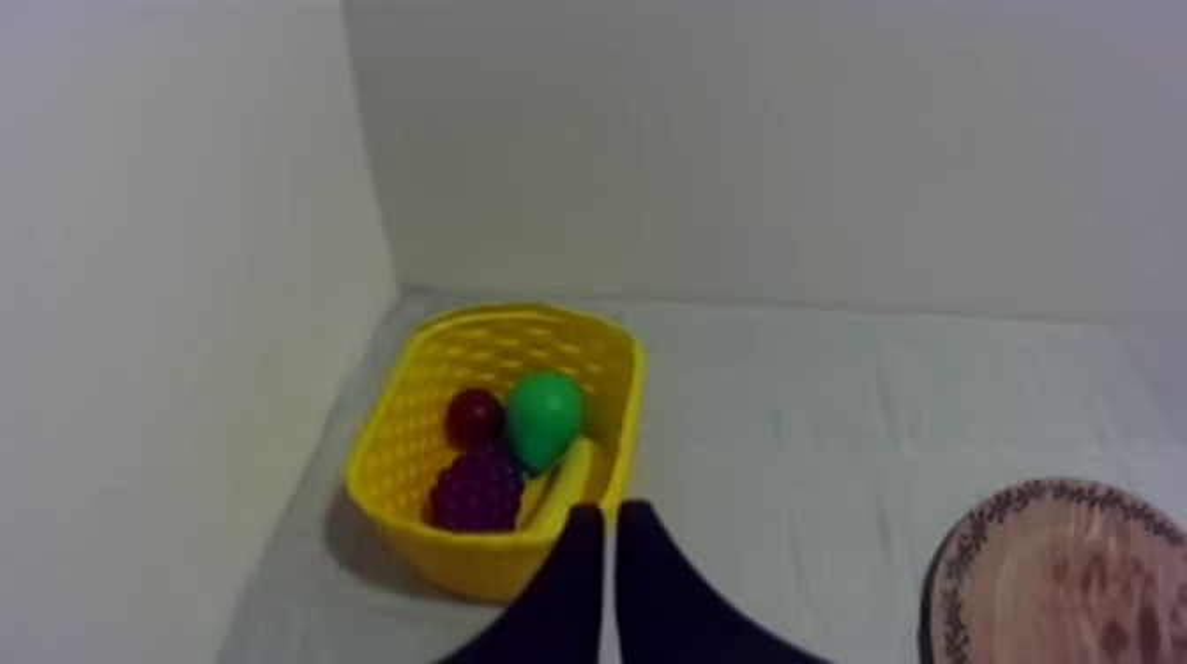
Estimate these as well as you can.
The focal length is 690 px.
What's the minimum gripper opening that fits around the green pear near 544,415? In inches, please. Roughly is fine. About 3 in across.
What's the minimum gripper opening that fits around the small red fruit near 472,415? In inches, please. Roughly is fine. About 2 in across.
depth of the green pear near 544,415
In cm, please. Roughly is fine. I'd estimate 52 cm.
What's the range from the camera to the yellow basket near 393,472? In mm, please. The yellow basket near 393,472 sits about 481 mm away.
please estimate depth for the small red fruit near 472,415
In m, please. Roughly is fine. It's about 0.55 m away.
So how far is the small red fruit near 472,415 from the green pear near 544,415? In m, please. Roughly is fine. My estimate is 0.07 m.
